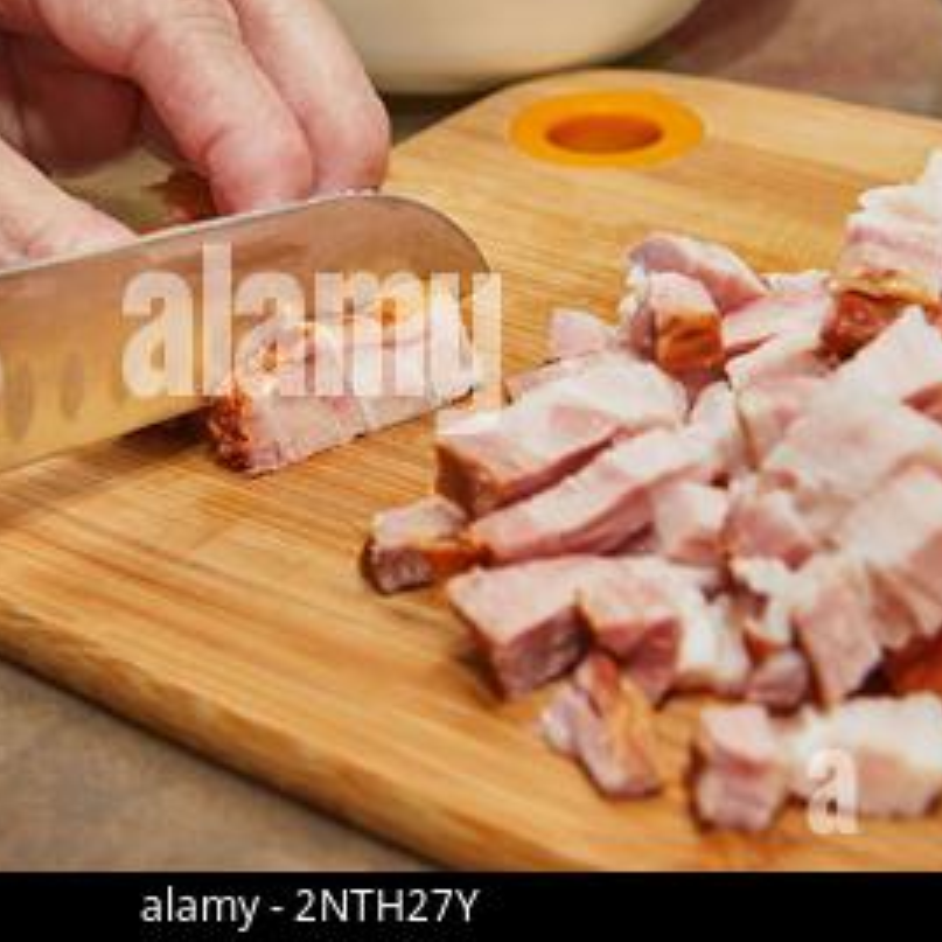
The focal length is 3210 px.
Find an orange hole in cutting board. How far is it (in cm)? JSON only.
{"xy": [607, 131], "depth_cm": 85.3}
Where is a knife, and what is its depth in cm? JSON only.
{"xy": [183, 267], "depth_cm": 67.9}
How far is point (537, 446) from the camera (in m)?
0.656
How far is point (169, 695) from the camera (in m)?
0.628
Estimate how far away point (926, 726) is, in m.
0.602
